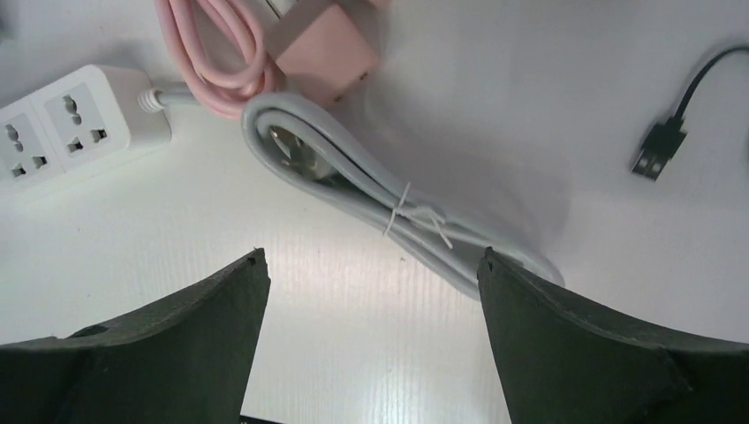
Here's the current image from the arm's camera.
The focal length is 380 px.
<question>What's the sideways correction so the jaws line up with the white power strip at (76, 128)? Give it in m.</question>
<answer>It's 0.171 m left.</answer>
<question>What advance is still needed to bring the fingertips level with the white power strip at (76, 128)? Give it in m.</question>
<answer>Around 0.093 m forward.</answer>
